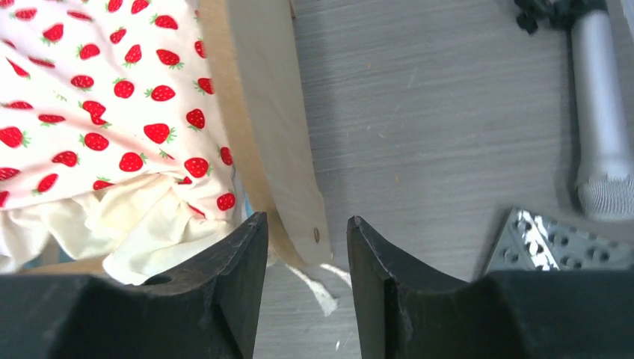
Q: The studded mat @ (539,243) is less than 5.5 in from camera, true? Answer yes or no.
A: no
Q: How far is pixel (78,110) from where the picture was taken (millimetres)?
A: I'd estimate 244 mm.
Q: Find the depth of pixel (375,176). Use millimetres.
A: Somewhere near 367 mm.
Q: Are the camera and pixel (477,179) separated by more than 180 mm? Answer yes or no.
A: yes
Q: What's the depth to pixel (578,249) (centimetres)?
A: Looks like 29.6 cm.
